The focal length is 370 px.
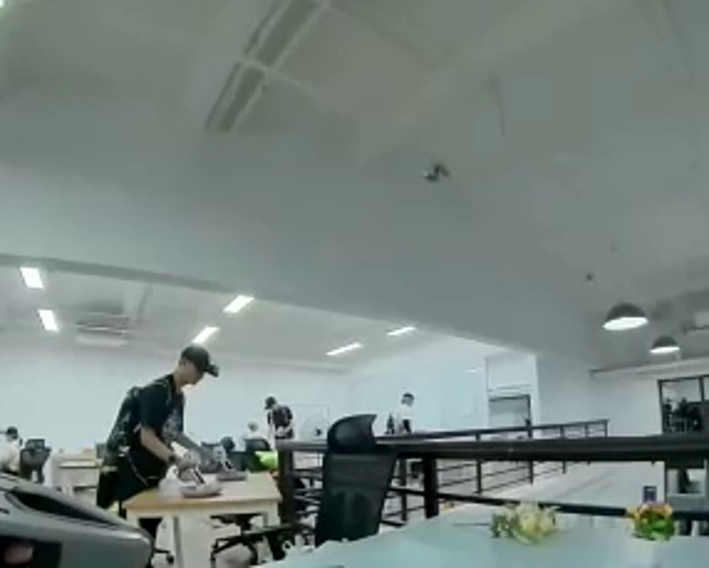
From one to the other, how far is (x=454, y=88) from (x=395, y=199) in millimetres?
1195

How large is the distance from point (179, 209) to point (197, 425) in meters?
3.79

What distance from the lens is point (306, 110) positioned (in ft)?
9.97

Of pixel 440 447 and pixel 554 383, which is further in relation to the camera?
pixel 554 383

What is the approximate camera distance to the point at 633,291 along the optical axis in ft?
15.71

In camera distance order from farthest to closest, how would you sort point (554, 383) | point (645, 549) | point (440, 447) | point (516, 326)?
point (554, 383) > point (516, 326) > point (440, 447) > point (645, 549)

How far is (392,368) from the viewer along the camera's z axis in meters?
6.11

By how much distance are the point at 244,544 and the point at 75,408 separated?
423.2 cm

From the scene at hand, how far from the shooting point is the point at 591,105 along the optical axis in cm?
271.4

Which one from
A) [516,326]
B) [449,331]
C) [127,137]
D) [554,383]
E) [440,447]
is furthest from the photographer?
[554,383]

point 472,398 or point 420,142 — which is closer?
point 420,142

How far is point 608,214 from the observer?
12.249 feet

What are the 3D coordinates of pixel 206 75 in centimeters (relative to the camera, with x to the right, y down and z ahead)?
(-99.8, -144.7, 249.7)

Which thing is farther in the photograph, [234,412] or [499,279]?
[234,412]

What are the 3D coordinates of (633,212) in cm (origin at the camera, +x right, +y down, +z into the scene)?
(302.2, -97.0, 361.9)

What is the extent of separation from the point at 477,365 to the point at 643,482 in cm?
415.8

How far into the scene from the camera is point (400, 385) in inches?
231.47

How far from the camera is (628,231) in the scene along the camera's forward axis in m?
3.88

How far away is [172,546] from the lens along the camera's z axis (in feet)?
8.48

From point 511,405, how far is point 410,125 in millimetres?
4113

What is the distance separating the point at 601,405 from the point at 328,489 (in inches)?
235.16

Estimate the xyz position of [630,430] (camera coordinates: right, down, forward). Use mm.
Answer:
(4769, 2269, 5047)

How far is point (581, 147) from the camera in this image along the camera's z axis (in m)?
3.09
